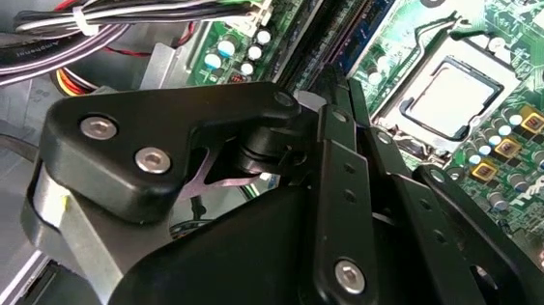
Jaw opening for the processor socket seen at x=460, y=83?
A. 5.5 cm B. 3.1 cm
A
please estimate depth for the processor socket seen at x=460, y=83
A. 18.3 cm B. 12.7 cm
A
